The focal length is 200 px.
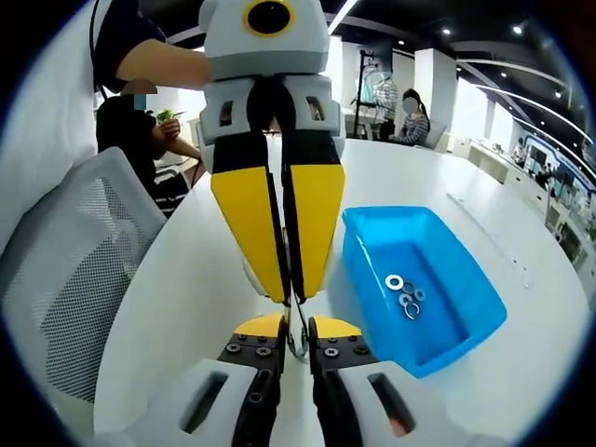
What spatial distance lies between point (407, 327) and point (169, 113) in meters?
3.97

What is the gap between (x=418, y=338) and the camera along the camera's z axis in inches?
5.10

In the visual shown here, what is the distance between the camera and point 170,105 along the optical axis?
294.9cm

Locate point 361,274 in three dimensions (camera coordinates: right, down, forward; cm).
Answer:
(5.4, 4.0, 16.1)

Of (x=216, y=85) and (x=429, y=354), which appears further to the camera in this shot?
(x=429, y=354)

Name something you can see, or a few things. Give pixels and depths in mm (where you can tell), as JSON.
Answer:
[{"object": "tweezers", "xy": [299, 354]}, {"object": "washers", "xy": [403, 291], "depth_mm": 169}]

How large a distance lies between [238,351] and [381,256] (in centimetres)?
18.8

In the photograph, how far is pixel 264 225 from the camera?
0.220 ft

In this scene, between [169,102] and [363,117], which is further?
[169,102]

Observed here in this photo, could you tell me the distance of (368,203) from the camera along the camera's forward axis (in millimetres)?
308

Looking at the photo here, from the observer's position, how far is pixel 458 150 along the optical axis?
2084 mm

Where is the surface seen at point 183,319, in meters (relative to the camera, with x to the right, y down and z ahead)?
(-0.107, 0.086, 0.145)

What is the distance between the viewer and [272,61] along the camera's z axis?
0.09m

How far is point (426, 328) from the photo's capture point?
136mm

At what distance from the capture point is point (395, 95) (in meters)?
1.77

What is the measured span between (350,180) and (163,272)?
0.36m

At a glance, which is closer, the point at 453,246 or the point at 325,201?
the point at 325,201

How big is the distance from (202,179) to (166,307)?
1.039 ft
